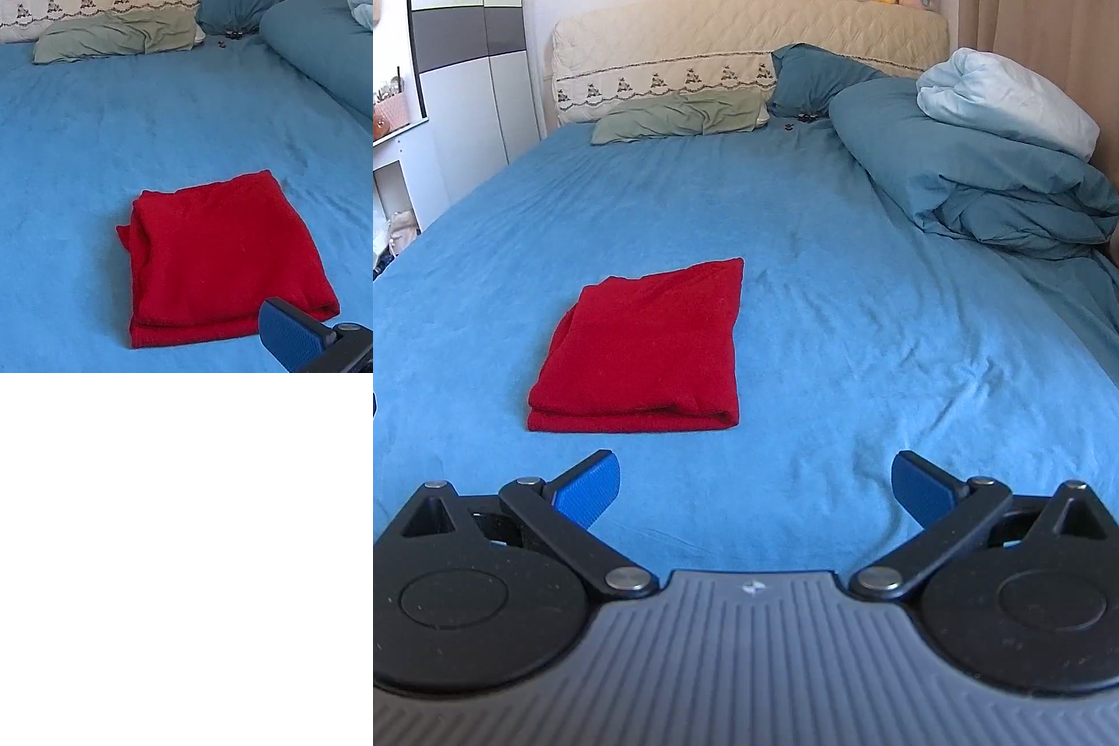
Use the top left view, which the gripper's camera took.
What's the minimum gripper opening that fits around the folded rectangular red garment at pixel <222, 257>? around 215 mm
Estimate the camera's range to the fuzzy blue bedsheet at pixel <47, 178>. around 700 mm
